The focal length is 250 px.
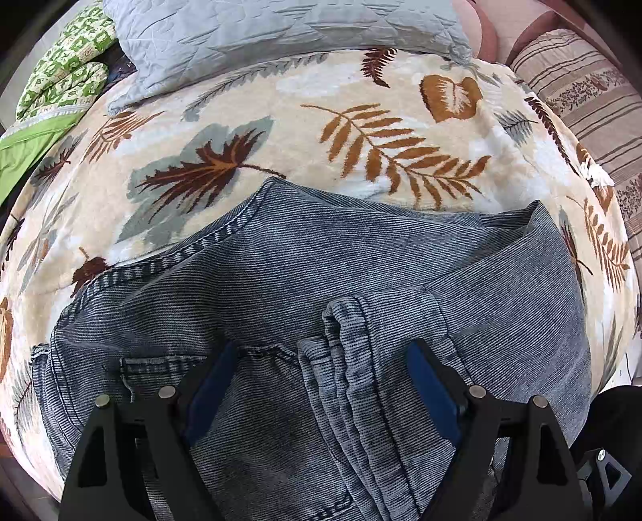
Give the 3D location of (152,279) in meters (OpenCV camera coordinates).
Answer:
(-0.082, 0.002, 0.101)

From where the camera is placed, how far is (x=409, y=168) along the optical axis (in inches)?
7.19

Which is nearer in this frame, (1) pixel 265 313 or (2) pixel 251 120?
(1) pixel 265 313

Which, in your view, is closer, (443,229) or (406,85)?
(443,229)

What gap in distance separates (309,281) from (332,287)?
12mm

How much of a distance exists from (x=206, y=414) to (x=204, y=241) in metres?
0.089

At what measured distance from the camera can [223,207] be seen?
16.3 cm

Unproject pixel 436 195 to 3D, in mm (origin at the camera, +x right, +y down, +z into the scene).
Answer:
(89, -61, 166)

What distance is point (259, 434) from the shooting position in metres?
0.096

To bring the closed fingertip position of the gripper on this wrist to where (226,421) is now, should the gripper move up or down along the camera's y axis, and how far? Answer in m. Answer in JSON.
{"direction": "down", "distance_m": 0.034}

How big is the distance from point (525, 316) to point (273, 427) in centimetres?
14.9

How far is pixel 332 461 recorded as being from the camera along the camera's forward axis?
0.095 metres

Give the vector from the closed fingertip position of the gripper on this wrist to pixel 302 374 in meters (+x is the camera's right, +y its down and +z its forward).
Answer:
(-0.008, 0.014, -0.016)

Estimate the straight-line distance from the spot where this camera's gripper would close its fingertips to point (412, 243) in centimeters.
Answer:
7.5

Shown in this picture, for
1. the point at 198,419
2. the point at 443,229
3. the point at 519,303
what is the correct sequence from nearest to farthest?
the point at 198,419
the point at 519,303
the point at 443,229

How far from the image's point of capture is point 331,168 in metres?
0.179

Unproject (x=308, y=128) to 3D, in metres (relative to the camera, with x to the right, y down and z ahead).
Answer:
(-0.010, -0.135, 0.197)

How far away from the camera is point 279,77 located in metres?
0.236

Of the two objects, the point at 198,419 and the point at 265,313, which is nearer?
the point at 198,419

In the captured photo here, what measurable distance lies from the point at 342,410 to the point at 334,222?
0.092 m

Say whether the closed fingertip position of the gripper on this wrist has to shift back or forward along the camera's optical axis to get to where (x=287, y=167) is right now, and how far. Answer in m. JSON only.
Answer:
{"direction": "forward", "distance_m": 0.048}

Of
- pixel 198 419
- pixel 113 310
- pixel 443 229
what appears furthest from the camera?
pixel 443 229

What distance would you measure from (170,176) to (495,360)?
0.271 meters

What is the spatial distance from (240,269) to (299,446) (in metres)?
0.095

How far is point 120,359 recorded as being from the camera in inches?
3.40

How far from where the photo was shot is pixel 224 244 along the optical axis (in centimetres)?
12.5

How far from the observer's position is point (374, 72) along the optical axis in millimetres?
246
